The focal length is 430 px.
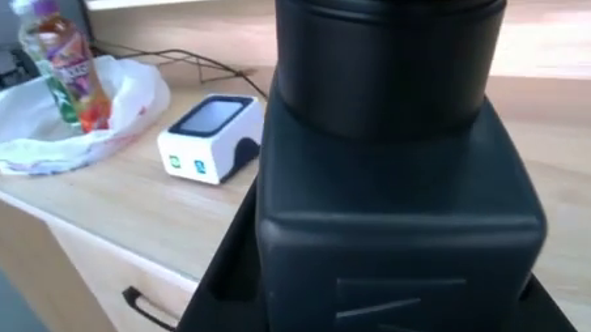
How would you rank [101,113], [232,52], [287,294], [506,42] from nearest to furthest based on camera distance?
[287,294], [506,42], [101,113], [232,52]

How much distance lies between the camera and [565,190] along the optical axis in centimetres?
37.6

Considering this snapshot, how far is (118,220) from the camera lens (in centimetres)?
51.4

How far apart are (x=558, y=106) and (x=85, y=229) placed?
1.875ft

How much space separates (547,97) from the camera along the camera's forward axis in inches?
20.61

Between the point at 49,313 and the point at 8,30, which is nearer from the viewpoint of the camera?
the point at 8,30

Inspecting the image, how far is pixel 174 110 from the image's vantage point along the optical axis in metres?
0.785

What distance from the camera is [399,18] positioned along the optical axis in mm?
56

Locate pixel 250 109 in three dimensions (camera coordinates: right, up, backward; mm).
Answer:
(-53, 68, -543)

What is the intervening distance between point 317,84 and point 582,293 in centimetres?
31.2

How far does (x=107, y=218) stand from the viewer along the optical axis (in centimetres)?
52.3

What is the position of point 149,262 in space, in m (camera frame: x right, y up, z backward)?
(-0.141, -0.095, -0.433)

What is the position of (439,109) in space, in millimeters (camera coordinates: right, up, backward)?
(21, 8, -63)

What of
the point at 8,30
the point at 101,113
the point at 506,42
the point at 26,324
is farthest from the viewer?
the point at 26,324

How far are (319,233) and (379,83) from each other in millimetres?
22

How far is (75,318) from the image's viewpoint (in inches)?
57.44

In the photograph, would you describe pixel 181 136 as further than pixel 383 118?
Yes

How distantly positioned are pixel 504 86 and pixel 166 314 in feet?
1.679

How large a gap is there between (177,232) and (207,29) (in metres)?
0.604

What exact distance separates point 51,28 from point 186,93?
249mm

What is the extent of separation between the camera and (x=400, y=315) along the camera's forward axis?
6.2 centimetres

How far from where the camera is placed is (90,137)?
25.75 inches

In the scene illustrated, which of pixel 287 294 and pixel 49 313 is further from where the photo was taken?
pixel 49 313
